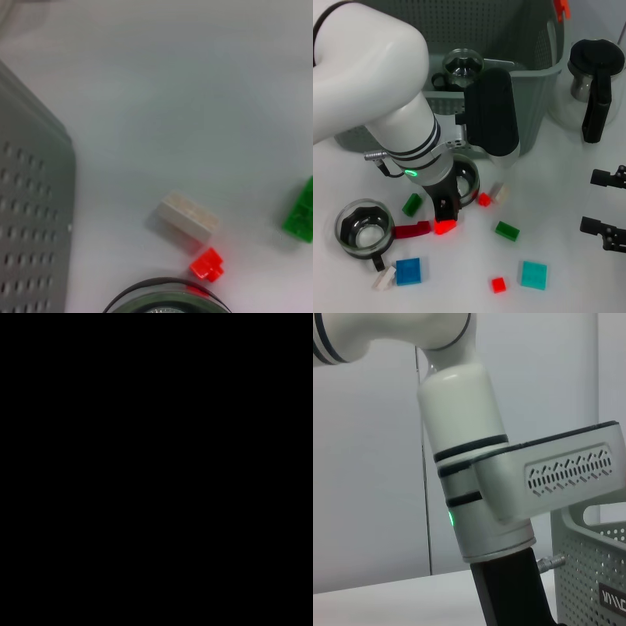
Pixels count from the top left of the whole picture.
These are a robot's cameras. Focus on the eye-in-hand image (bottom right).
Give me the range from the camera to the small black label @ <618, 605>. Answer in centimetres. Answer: Its depth is about 41.9 centimetres.
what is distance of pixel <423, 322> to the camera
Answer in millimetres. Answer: I'd say 363 millimetres.
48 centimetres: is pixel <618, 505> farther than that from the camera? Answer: Yes
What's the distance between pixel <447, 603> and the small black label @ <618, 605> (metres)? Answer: 0.353 metres or so.
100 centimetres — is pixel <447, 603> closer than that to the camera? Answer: Yes
